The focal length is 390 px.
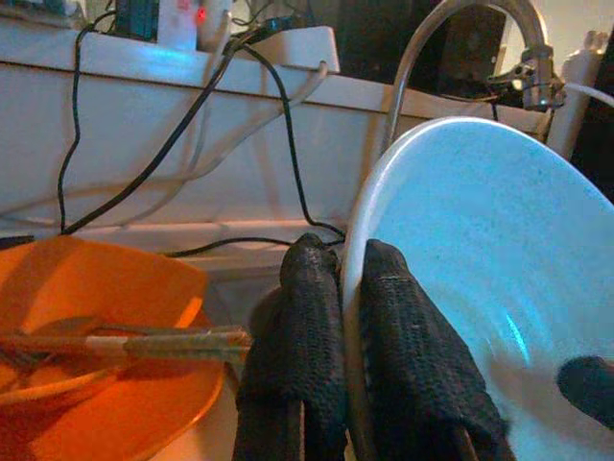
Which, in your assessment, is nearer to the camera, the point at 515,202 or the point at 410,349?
the point at 410,349

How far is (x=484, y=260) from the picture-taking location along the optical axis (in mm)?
168

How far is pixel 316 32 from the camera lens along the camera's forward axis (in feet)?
1.404

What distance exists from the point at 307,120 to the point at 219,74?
0.436 ft

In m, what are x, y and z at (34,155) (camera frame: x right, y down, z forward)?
(-0.262, -0.075, 0.369)

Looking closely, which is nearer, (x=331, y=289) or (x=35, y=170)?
(x=331, y=289)

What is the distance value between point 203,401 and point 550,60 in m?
0.383

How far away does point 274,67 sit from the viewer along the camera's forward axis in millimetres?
429

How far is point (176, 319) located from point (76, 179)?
221 millimetres

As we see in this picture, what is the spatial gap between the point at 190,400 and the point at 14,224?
0.274 m

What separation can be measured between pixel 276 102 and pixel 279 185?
0.348 feet

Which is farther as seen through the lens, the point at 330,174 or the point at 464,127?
the point at 330,174

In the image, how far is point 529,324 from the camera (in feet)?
0.561

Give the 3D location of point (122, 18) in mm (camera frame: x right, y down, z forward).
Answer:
(-199, -229, 412)

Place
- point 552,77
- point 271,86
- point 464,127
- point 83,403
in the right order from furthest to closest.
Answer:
point 271,86 → point 552,77 → point 83,403 → point 464,127

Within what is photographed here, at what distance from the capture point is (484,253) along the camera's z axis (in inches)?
6.59

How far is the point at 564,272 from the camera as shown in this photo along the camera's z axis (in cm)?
16.6

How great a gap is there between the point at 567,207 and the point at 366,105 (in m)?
0.383

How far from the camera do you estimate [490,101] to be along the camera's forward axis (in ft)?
1.938

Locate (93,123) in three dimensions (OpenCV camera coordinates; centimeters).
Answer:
(-21.2, -10.8, 38.0)

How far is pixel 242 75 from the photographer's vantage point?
421 millimetres

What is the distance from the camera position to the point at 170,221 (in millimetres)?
467

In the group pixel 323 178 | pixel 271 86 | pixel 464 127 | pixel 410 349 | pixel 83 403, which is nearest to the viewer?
pixel 410 349
